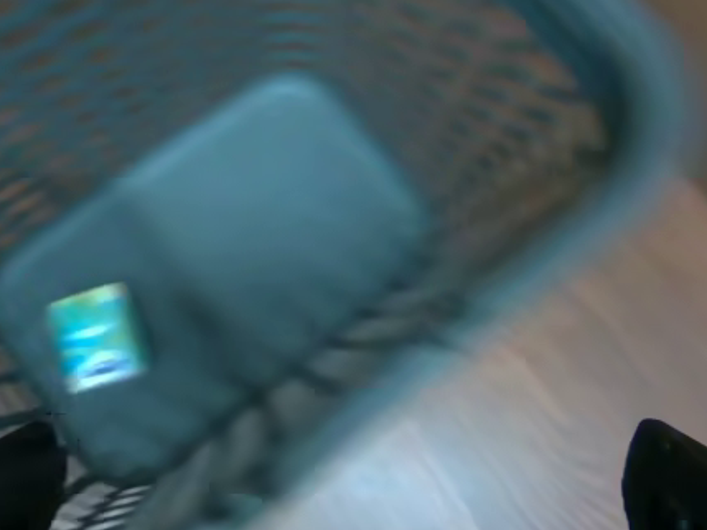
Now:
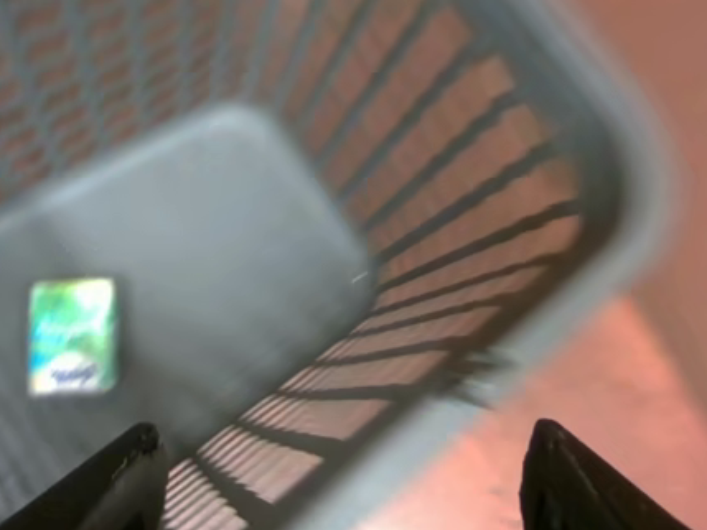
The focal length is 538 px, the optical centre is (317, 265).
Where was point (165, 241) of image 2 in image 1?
[233, 209]
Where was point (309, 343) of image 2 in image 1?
[367, 296]
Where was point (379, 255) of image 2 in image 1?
[434, 204]
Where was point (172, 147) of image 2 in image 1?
[233, 121]
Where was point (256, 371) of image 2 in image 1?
[321, 322]
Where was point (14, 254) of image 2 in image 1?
[108, 232]
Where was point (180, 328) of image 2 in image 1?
[251, 287]
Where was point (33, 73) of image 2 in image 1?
[93, 79]
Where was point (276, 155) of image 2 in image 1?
[330, 116]
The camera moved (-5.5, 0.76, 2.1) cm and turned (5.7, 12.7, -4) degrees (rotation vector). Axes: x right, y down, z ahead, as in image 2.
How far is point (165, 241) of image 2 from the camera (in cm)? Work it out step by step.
Match in image 1: (233, 209)
Lens distortion: small
Without the rotation = (233, 209) rotated by (-5.7, -12.7, 4) degrees = (108, 251)
Disparity in x = 108 - 165 = -57 px
Pixels from centre = 108 - 317 = -209 px
Depth = (focal length · move right - pixels from centre · move ahead) / disparity = (538 · (-5.5) - (-209) · 2.1) / (-57) = (-2959 - (-438.9)) / (-57) = -2520.1 / (-57) = 44.2 cm
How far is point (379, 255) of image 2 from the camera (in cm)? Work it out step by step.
Match in image 1: (434, 204)
Lens distortion: small
Without the rotation = (434, 204) rotated by (-5.7, -12.7, 4) degrees = (315, 263)
Disparity in x = 315 - 379 = -64 px
Pixels from centre = 315 - 317 = -2 px
Depth = (focal length · move right - pixels from centre · move ahead) / disparity = (538 · (-5.5) - (-2) · 2.1) / (-64) = (-2959 - (-4.2)) / (-64) = -2954.8 / (-64) = 46.2 cm
